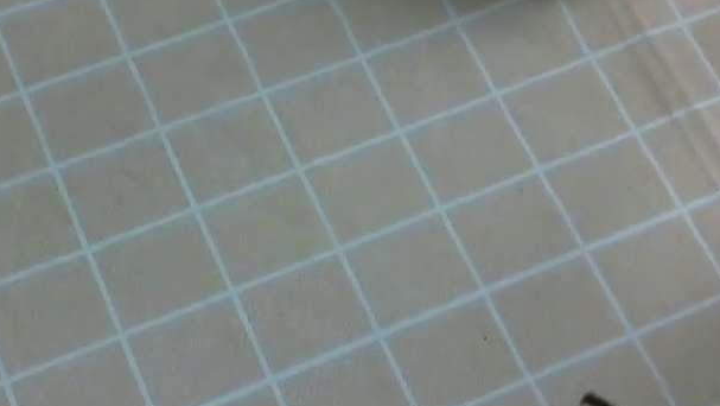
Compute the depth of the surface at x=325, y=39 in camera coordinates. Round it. Somewhere near 48 centimeters.
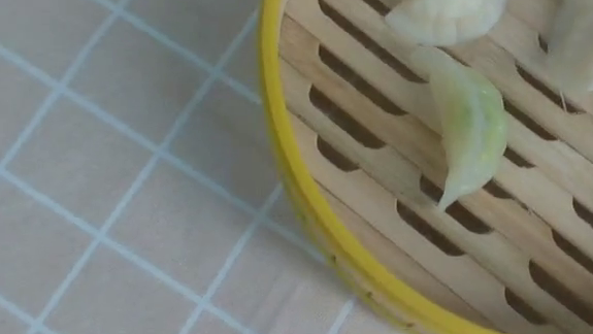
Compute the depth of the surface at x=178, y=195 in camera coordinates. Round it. Somewhere near 37 centimeters.
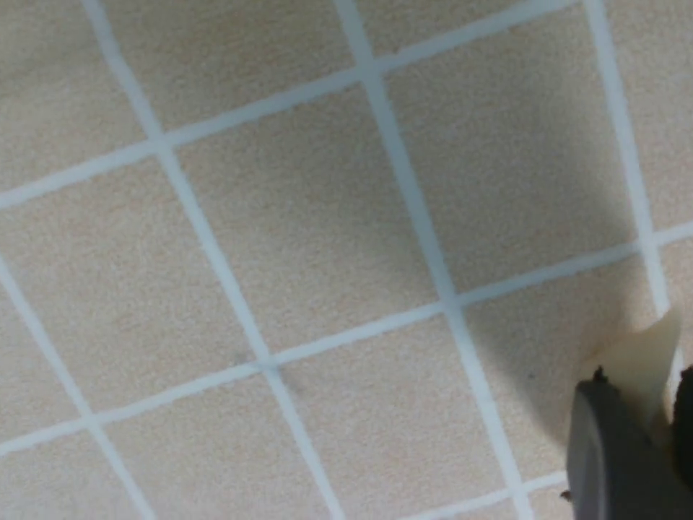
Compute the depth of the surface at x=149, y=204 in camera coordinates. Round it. Somewhere near 13 centimeters.
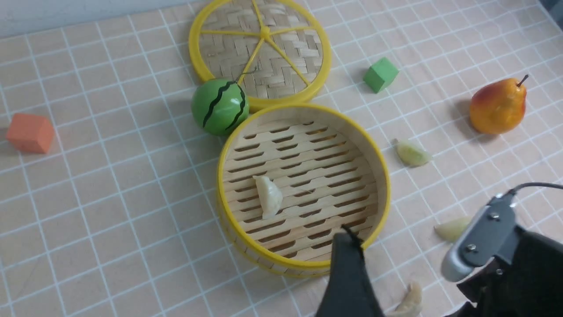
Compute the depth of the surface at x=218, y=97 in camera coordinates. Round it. Somewhere near 50 centimeters.
